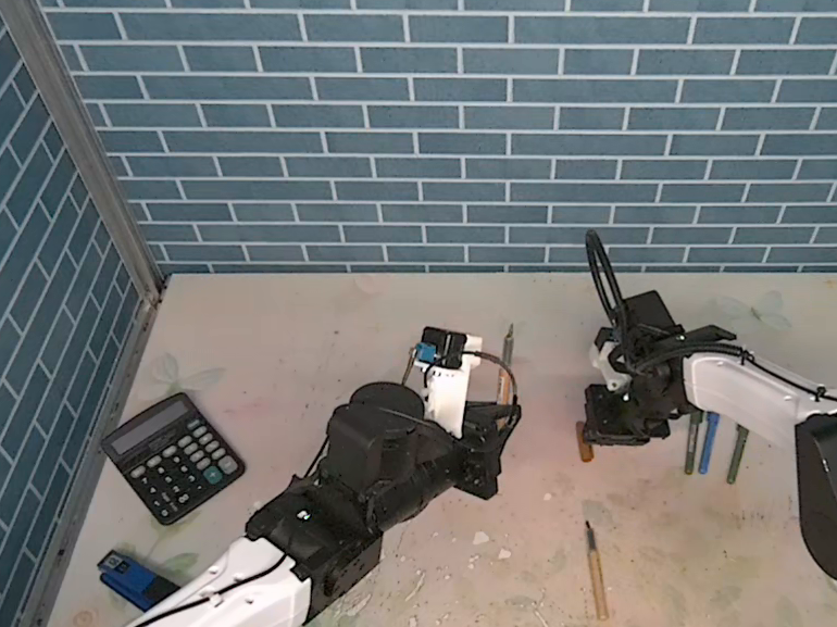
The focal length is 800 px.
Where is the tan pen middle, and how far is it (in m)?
(592, 550), 0.949 m
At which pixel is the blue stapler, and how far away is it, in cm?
(120, 573), 89.2 cm
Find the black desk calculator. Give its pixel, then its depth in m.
(170, 454), 1.007 m
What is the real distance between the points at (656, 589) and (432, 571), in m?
0.261
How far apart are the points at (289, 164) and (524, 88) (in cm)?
34.4
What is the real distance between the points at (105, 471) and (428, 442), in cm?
56.1
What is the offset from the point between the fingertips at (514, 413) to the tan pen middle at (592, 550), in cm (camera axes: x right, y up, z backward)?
9.5, -17.6, -17.2
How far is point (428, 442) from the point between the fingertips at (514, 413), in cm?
12.5
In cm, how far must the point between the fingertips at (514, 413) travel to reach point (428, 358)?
14.5
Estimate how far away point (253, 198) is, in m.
1.153
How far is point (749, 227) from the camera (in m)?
1.193
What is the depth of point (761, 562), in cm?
94.8
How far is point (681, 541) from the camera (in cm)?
96.8
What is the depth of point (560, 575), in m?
0.933
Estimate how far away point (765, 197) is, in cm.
114.8
